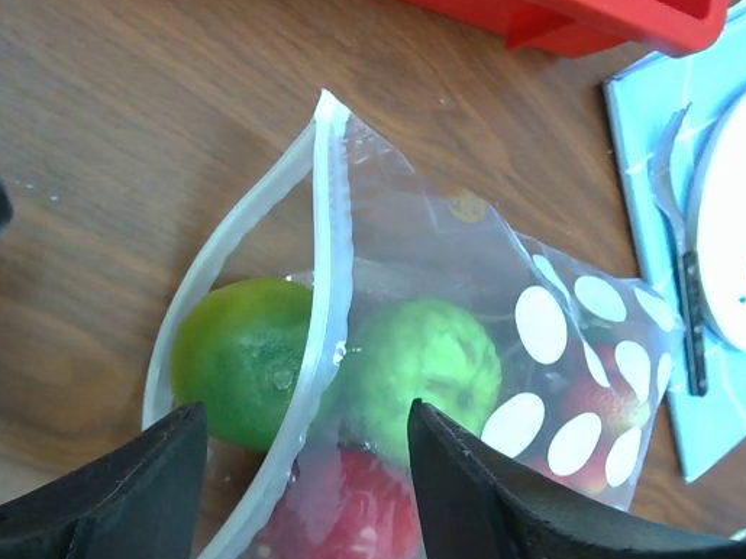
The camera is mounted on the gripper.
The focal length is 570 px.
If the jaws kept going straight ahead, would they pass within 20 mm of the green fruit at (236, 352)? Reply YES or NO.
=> NO
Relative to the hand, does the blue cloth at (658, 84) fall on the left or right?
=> right
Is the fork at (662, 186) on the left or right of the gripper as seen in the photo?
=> right
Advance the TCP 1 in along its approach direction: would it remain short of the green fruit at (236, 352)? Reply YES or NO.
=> YES
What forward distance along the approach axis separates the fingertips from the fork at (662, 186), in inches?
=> 9.6 in
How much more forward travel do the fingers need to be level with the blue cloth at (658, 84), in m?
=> 0.278 m
